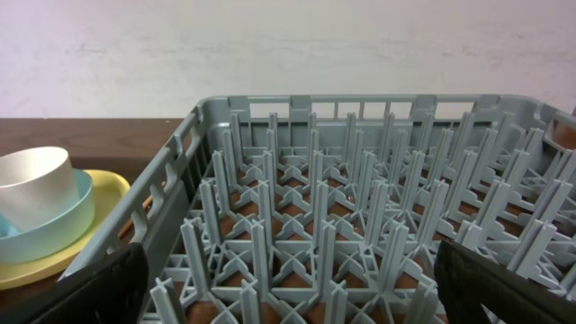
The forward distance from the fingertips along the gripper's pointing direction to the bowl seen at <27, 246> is 14.5 centimeters.
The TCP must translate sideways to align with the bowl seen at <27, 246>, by 24.9 centimeters to the left.
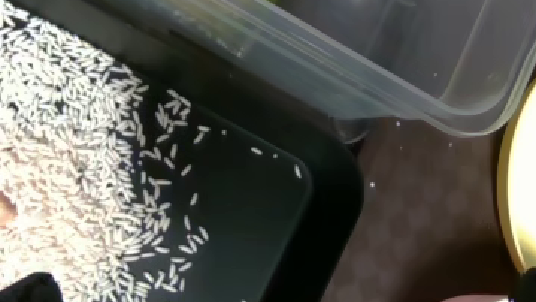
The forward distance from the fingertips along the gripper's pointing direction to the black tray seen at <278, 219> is 12.3 centimeters.
